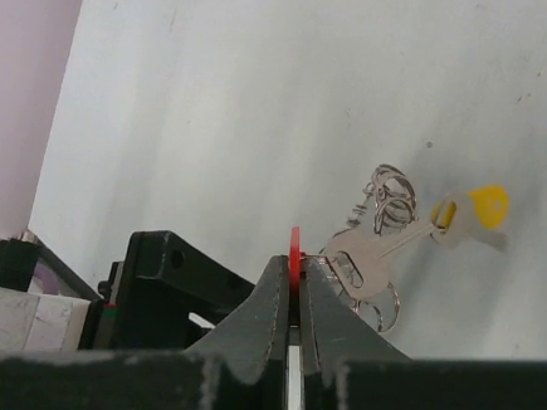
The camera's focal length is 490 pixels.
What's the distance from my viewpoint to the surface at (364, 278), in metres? 0.217 metres
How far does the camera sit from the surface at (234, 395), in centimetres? 4.2 centimetres
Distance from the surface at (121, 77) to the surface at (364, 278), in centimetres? 47.0 centimetres
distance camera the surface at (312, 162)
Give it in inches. 14.5 inches
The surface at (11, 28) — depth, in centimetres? 68.9 centimetres
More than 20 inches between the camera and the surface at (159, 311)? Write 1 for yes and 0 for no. 0
